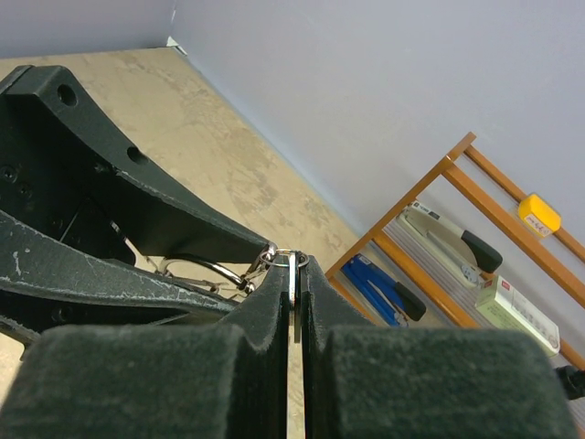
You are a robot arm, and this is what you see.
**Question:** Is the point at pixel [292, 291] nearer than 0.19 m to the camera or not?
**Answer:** Yes

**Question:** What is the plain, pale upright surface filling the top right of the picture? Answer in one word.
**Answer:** Wall

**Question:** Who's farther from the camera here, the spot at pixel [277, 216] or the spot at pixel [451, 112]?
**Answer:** spot at pixel [277, 216]

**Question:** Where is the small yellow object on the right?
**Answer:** The small yellow object is on the wooden rack.

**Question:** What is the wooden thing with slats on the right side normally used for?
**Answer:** Holding or storing things

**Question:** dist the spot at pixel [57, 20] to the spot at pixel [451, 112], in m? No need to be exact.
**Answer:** 0.70

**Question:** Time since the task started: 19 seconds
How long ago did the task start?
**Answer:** 19 seconds ago

